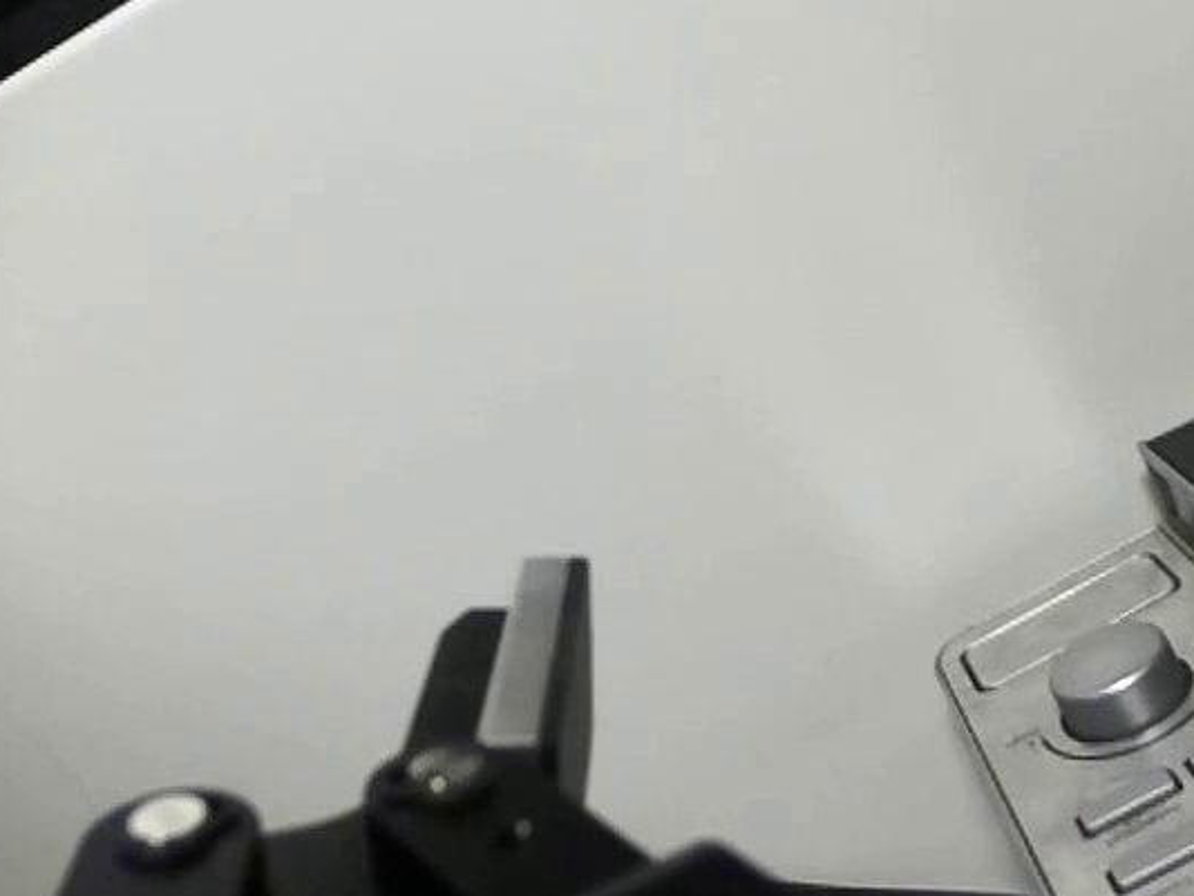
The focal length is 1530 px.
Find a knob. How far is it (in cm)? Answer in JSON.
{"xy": [1121, 682], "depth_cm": 35.9}
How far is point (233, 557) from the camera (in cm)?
44.1
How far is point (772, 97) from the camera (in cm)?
41.5
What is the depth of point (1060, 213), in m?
0.428
